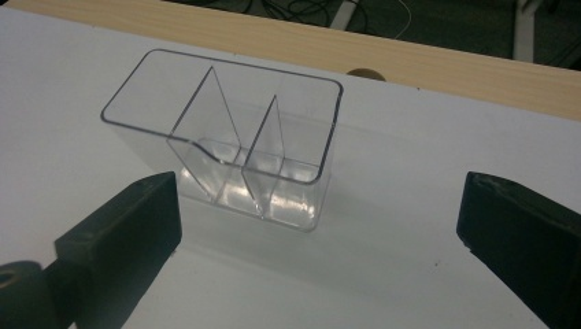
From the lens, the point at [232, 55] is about 338 millimetres away.
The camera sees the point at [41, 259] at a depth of 230 millimetres.
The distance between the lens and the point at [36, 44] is 368 millimetres.
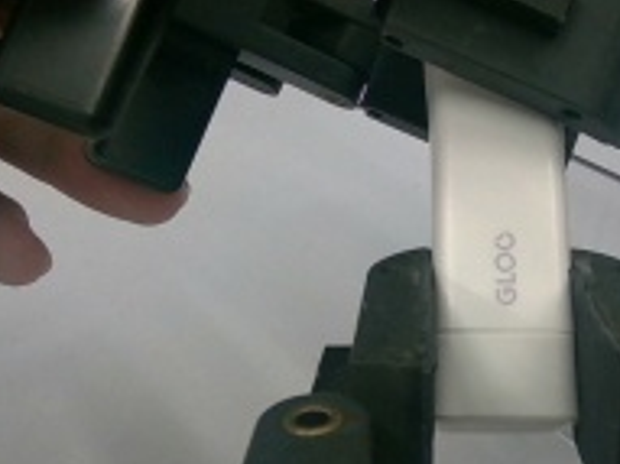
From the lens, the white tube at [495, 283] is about 88 millimetres away.
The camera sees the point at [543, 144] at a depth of 92 millimetres.
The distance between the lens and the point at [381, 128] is 360 millimetres.
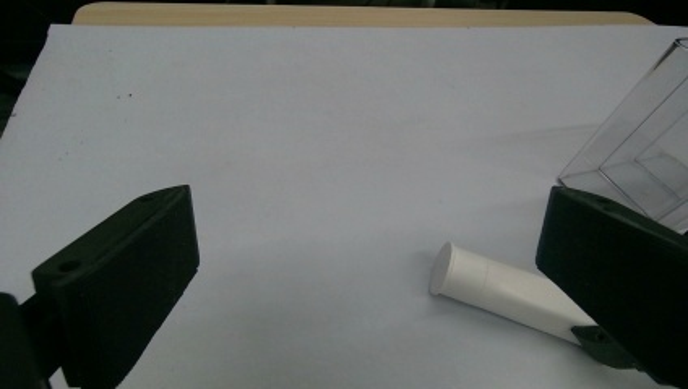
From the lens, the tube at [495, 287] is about 164 millimetres away.
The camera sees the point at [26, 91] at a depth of 235 millimetres.
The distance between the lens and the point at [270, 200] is 206 millimetres.
